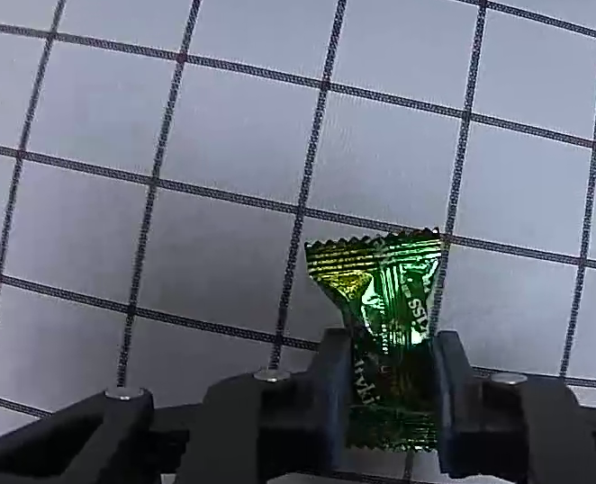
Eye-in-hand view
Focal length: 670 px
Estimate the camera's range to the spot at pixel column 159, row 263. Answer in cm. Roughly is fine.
18 cm
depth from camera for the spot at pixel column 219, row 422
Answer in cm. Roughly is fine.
9 cm
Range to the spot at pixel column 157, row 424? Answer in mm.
98 mm
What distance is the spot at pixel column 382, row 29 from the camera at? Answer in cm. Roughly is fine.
19 cm
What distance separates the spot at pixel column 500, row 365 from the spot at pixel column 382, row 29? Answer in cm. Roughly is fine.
10 cm
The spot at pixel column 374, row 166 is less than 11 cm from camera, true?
Nope
